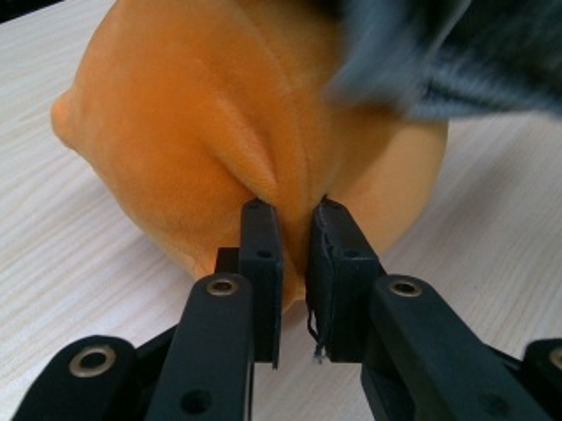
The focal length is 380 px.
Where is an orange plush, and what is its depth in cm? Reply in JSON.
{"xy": [199, 118], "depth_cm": 9.9}
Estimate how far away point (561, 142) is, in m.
0.210
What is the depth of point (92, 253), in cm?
17.7
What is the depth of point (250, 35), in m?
0.090
